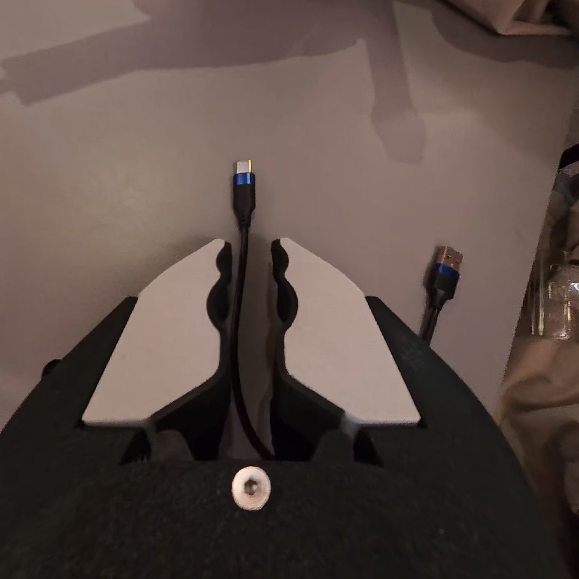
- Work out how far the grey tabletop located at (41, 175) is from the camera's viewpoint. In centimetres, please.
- Somewhere near 12 cm.
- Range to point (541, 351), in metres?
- Estimated at 0.26 m.
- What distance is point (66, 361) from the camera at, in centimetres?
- Close to 7 cm.
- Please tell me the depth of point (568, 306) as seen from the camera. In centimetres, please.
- Point (568, 306) sits about 27 cm away.
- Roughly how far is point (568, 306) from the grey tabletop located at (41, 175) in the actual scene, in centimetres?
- I get 35 cm.
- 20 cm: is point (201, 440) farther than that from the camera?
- No
